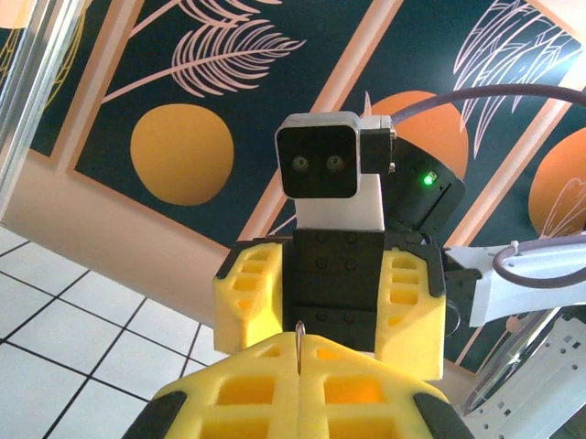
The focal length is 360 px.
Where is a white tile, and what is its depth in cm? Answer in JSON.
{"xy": [71, 337], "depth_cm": 45.2}
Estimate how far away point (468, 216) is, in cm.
68.5
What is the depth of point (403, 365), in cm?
12.9
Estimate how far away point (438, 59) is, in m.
0.60
